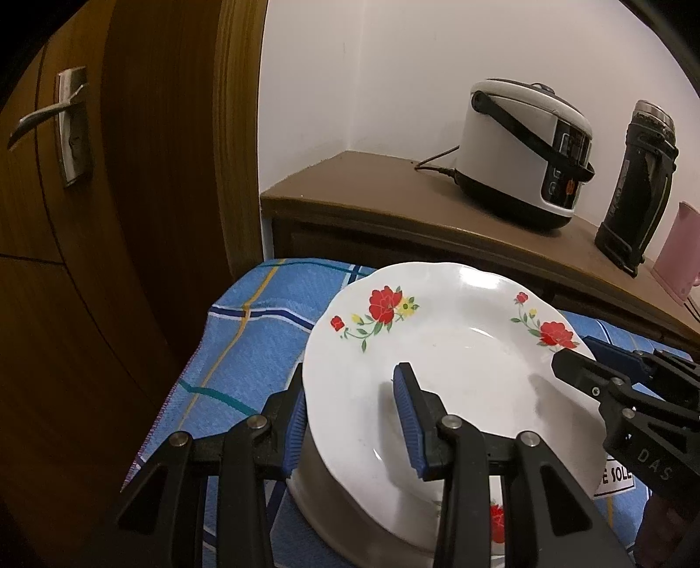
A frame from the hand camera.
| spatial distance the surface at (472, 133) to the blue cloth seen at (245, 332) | 0.367 meters |
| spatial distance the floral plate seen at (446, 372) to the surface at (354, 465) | 0.086 meters |
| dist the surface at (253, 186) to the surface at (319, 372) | 0.218 meters |
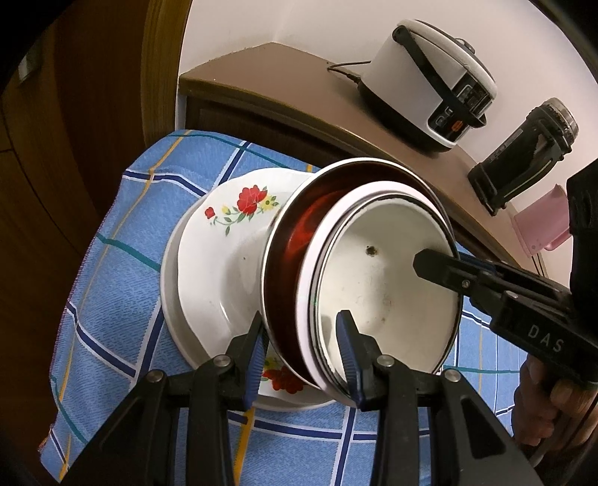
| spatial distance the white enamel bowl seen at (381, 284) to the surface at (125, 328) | 0.176 meters |
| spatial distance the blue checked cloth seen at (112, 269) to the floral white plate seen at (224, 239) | 0.094 meters |
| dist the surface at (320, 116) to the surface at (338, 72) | 0.282 meters |
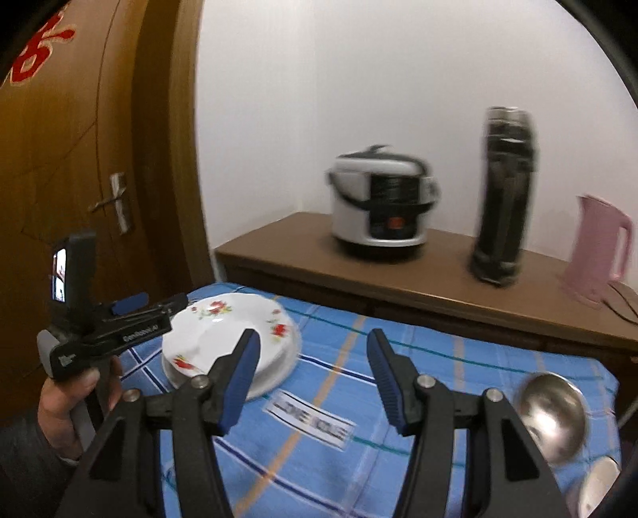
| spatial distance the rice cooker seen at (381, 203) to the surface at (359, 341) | 0.228 meters |
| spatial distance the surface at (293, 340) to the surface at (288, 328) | 0.032 meters |
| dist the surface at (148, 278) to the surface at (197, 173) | 0.346 meters |
